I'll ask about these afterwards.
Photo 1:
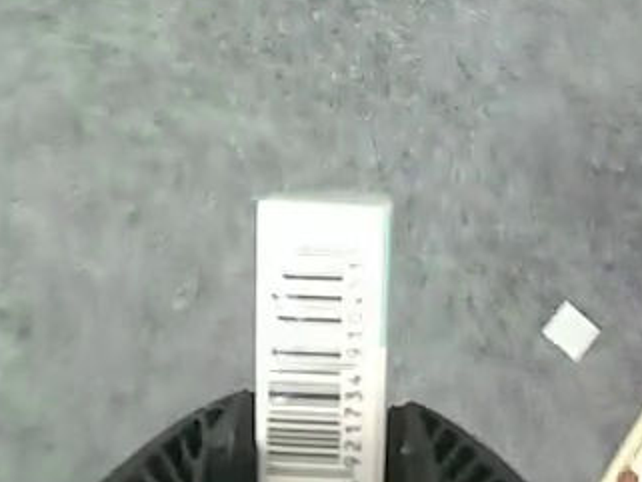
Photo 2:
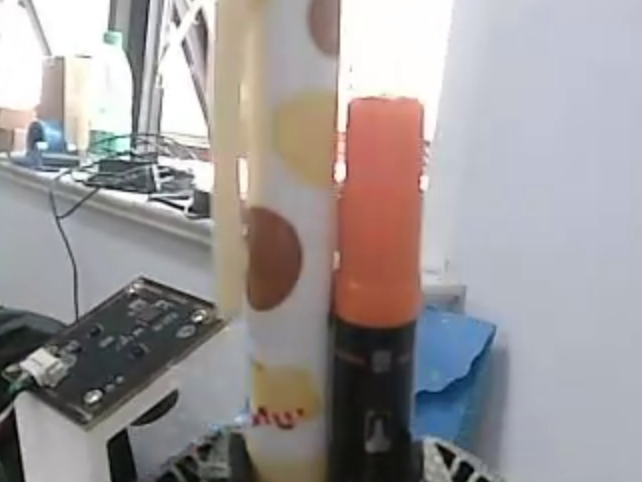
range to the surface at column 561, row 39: 0.654 metres
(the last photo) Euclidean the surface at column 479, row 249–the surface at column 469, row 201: 0.040 metres
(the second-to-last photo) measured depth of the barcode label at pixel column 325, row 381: 0.122 metres
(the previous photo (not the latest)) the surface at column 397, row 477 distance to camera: 0.125 metres
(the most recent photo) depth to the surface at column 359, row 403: 0.115 metres
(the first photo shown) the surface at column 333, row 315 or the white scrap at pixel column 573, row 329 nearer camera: The surface at column 333, row 315
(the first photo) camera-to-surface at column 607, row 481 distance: 0.252 metres
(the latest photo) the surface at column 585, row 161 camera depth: 0.628 metres
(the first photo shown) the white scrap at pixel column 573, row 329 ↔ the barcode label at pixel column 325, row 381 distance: 0.158 metres
